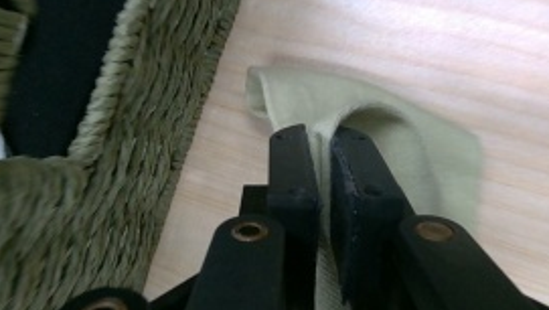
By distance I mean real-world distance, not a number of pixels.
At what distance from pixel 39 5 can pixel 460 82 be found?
0.579ft

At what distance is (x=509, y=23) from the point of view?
0.516ft

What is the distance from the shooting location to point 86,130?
4.59 inches

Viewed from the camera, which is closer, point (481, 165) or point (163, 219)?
point (481, 165)

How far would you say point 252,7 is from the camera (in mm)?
179

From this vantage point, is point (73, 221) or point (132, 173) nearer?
point (73, 221)

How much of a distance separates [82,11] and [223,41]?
63 millimetres

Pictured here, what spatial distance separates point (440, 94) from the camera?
6.40 inches

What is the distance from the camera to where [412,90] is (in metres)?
0.165

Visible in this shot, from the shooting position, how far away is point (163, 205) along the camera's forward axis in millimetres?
178

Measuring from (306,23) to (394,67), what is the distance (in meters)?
0.039

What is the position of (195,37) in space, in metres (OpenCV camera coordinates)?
(-0.028, -0.042, 0.154)

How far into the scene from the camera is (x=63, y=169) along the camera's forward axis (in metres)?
0.111

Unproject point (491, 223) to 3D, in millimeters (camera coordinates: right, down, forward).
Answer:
(78, 25, 158)

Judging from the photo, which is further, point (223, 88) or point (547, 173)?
point (223, 88)

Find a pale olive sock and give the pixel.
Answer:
(375, 136)

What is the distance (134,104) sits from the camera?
132 mm

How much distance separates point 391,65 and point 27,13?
12.4 cm
